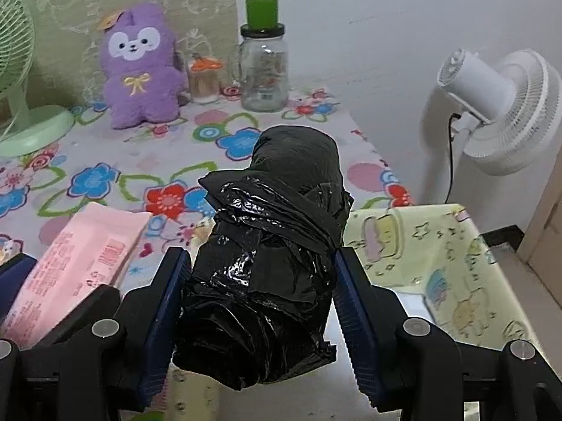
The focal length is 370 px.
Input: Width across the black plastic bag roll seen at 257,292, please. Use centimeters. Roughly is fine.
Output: Around 4 cm across.
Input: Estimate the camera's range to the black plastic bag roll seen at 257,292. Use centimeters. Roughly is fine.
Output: It's 9 cm away.
